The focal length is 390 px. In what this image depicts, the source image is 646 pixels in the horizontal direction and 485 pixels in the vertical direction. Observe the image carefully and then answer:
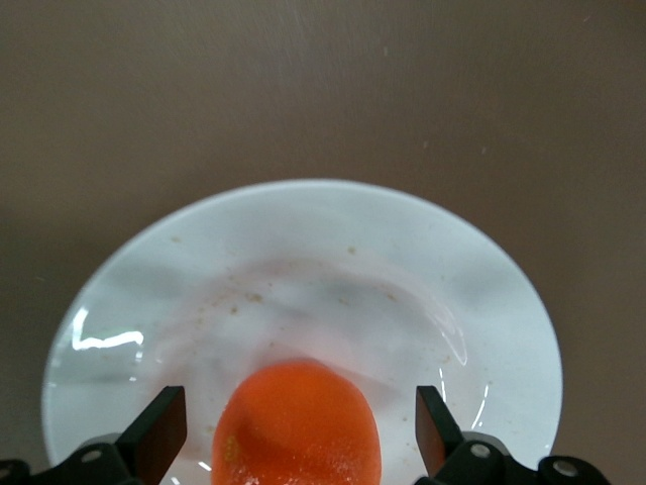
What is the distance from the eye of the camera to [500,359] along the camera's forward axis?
7.21 inches

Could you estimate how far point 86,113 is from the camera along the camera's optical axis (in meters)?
0.16

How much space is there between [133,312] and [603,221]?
0.22 m

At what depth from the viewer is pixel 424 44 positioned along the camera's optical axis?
0.516ft

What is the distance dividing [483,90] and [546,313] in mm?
105

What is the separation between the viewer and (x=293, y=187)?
0.15 m

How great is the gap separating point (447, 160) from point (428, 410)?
10.4 centimetres

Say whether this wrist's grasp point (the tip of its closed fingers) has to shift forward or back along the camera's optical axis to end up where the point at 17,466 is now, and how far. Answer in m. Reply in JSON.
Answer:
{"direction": "back", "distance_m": 0.065}

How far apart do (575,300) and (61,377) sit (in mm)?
244

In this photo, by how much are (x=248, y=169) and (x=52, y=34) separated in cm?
8.7

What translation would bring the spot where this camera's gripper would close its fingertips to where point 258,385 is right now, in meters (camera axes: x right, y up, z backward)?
(-0.017, 0.005, 0.003)

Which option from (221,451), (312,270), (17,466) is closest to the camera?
(17,466)

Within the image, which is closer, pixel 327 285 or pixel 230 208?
pixel 230 208

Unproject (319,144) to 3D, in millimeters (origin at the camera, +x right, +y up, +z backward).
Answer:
(-3, 43, -166)

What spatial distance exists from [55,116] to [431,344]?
189 millimetres

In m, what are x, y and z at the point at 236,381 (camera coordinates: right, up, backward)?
(-0.042, -0.063, -0.184)

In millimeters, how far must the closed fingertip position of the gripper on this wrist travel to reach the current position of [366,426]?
30

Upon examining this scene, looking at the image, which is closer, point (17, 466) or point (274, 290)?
point (17, 466)

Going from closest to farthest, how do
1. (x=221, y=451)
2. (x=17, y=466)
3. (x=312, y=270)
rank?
(x=17, y=466) → (x=221, y=451) → (x=312, y=270)

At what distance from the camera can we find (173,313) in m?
0.17

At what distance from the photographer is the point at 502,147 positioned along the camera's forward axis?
0.564 ft

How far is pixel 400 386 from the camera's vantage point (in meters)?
0.19

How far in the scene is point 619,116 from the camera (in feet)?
0.56

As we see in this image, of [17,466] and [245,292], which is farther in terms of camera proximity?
[245,292]

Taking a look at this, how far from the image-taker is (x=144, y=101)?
0.513 ft

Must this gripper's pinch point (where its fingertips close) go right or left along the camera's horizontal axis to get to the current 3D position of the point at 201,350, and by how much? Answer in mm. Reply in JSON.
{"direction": "left", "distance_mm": 47}

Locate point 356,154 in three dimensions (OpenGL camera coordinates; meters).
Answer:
(0.013, 0.040, -0.168)
